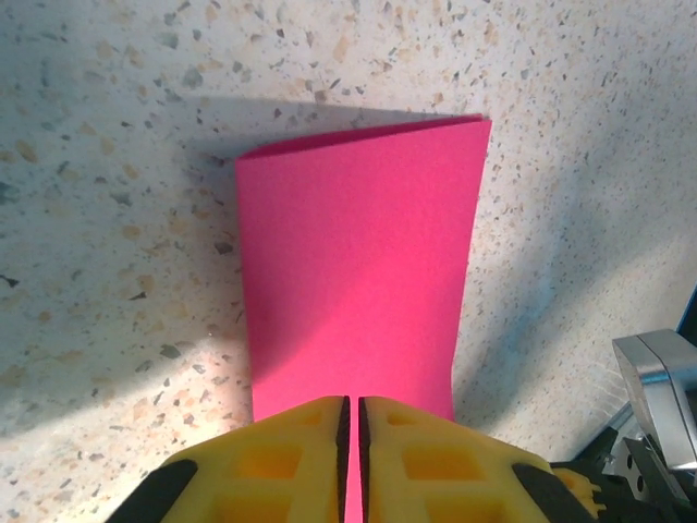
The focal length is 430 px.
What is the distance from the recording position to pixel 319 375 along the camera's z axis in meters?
0.125

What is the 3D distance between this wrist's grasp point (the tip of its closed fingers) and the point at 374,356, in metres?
0.046

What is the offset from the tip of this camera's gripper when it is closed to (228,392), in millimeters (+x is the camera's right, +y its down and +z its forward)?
(-33, 0, 17)

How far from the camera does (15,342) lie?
2.97 inches

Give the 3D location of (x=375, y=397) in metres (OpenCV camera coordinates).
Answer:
(0.006, 0.028, 0.088)

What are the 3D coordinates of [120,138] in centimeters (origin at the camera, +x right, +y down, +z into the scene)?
(-4.0, -2.2, 7.5)

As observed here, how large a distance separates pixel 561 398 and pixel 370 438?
0.938 ft

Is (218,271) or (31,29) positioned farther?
(218,271)

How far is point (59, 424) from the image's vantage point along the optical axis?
86 mm

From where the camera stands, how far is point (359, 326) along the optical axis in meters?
0.129

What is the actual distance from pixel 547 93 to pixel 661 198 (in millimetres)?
194

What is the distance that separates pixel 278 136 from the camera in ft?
0.307

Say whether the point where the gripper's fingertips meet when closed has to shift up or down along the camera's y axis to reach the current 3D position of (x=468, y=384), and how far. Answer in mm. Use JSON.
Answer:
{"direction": "down", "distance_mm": 24}

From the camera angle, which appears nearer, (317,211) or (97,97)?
(97,97)

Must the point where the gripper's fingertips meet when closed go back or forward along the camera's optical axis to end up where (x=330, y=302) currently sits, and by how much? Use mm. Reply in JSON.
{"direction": "forward", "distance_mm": 25}

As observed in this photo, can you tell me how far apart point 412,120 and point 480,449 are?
8.5 cm

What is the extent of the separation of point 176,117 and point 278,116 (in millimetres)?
22

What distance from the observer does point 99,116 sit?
71mm

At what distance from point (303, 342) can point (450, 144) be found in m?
0.073

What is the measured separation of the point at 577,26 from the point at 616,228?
0.142m

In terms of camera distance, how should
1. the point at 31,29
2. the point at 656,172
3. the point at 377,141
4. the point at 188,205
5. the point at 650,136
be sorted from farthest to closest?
1. the point at 656,172
2. the point at 650,136
3. the point at 377,141
4. the point at 188,205
5. the point at 31,29

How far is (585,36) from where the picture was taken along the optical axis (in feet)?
0.513

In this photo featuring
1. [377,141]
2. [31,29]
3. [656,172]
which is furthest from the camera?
[656,172]

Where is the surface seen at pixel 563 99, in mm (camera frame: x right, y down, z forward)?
(83, -62, 162)

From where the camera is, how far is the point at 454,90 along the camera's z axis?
0.404 feet

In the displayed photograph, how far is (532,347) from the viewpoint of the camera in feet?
0.762

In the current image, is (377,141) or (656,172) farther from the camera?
(656,172)
